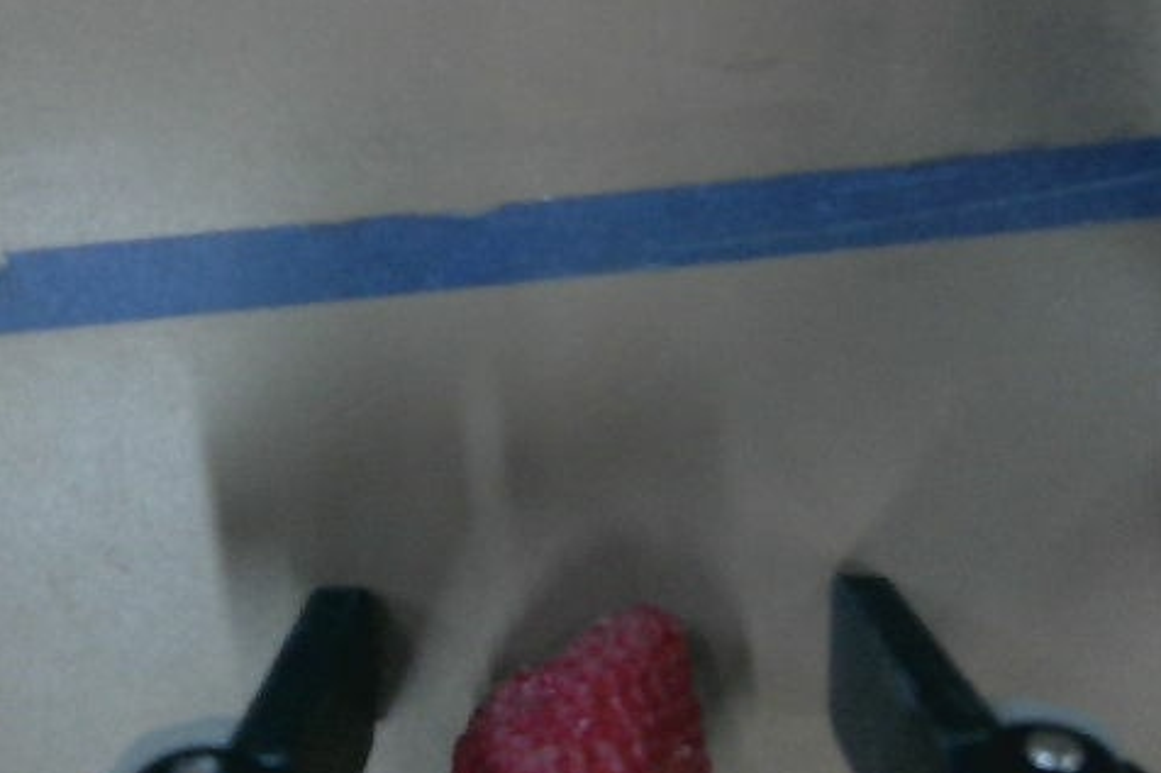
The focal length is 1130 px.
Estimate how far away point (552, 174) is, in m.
0.135
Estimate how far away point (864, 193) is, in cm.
13.6
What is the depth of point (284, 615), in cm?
14.5
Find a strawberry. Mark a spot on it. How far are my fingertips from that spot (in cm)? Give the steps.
Where the fingertips would meet: pixel (594, 635), depth ≈ 16.0 cm
Strawberry: pixel (593, 730), depth ≈ 12.7 cm
Ahead = object depth − fingertip depth = 12.7 − 16.0 = -3.3 cm
Right of the fingertips ≈ -0.3 cm
Down from the fingertips ≈ -0.2 cm
Straight-line distance = √(ahead² + right² + down²) = √((-3.3)² + (-0.3)² + (-0.2)²) = 3.3 cm
